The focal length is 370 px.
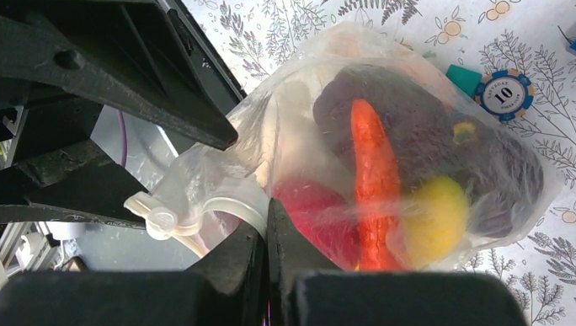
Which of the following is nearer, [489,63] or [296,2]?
[489,63]

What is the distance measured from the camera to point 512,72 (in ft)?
0.950

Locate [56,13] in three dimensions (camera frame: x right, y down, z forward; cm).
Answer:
(-8.8, -5.6, 13.1)

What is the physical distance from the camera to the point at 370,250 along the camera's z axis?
0.187m

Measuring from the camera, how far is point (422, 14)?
318mm

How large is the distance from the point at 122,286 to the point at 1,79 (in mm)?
156

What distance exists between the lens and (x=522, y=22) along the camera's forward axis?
28.4 cm

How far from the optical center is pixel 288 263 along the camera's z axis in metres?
0.082

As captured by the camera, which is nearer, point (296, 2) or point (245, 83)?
point (296, 2)

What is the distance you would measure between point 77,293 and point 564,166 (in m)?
0.339

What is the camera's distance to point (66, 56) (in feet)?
0.417

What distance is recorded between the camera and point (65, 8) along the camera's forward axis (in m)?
0.133

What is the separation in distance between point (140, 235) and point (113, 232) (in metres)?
0.074

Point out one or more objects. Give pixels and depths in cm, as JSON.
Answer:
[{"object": "loose chip", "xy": [505, 93], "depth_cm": 29.4}]

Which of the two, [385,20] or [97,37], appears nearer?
[97,37]

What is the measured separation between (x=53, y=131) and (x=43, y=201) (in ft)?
0.129

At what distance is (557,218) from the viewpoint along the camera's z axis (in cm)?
29.0

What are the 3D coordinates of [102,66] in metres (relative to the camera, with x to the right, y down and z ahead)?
(-0.070, -0.036, 0.133)
